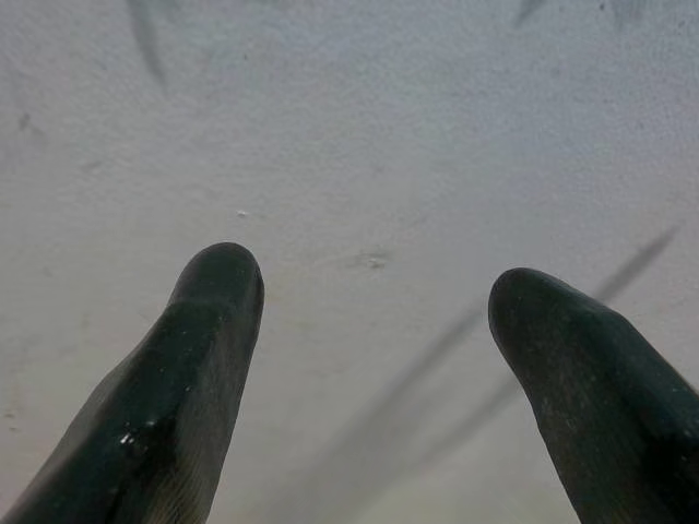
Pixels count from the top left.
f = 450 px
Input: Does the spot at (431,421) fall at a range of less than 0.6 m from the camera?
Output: Yes
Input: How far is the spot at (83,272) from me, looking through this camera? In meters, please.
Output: 0.263 m
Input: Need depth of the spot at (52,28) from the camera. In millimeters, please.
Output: 183 mm
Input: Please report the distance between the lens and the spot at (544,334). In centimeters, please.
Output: 8.3 cm
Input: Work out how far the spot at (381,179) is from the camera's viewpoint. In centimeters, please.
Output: 25.2 cm
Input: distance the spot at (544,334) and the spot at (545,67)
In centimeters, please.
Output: 18.9 cm
